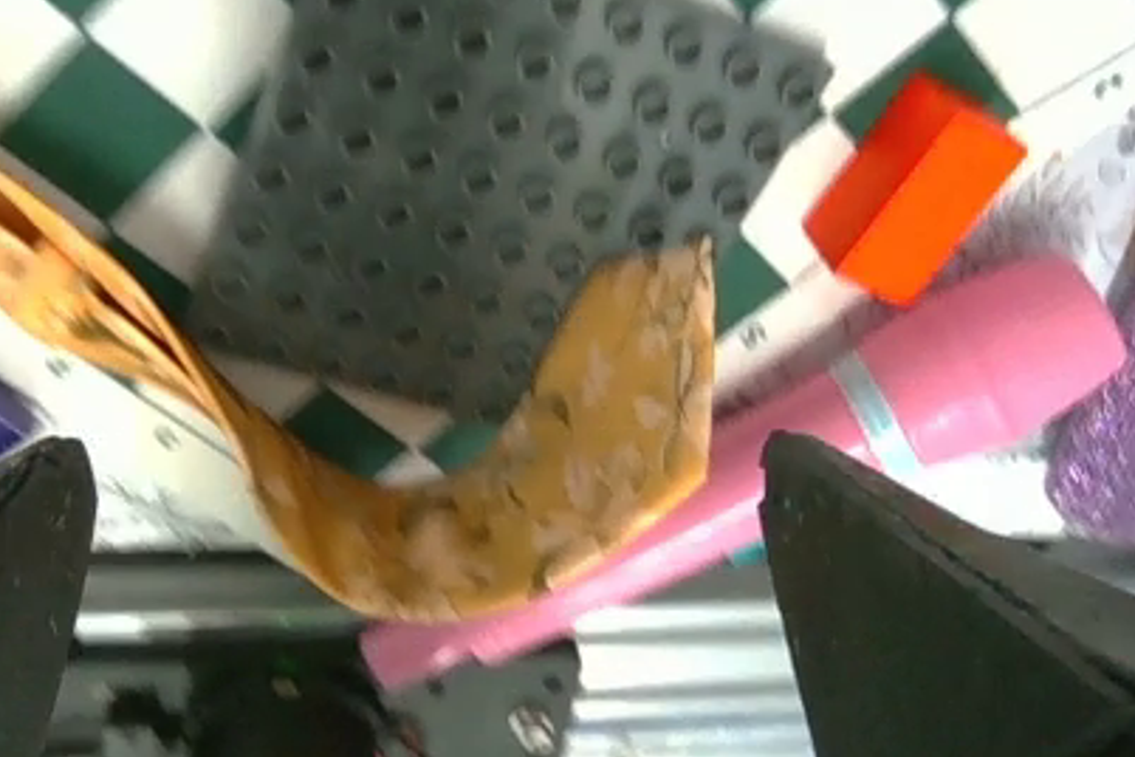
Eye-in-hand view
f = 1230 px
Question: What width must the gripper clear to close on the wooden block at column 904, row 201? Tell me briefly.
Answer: It measures about 33 millimeters.

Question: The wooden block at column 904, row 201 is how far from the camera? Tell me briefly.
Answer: Estimated at 304 millimeters.

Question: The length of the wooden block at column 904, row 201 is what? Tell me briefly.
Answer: That's around 52 millimeters.

